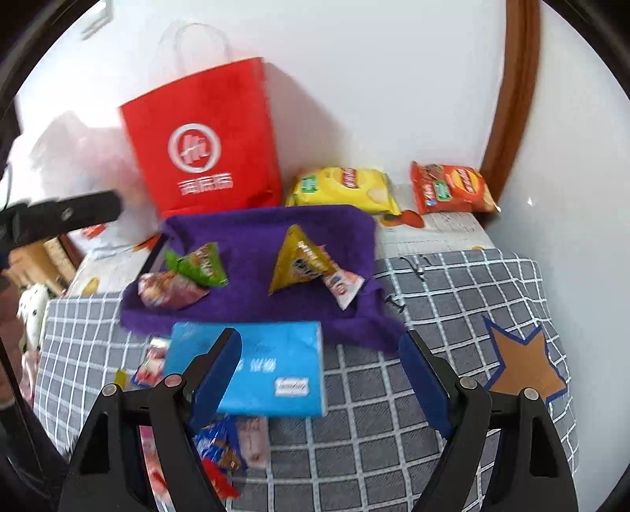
Between the blue rectangular packet seen at <252, 366> and the purple cloth-lined tray seen at <252, 229>, the one closer to the camera is the blue rectangular packet.
The camera depth at point <423, 70> is 11.6in.
In the real scene, the purple cloth-lined tray seen at <252, 229> and the blue rectangular packet seen at <252, 366> are separated by 9.9in, point to point.
Comparing point <284, 386> with point <504, 311>, the nearer to the camera is point <284, 386>.
Of the two, point <293, 372> and point <373, 99>, the one nearest the camera is point <293, 372>.
The depth of point <241, 358> is 7.5in.
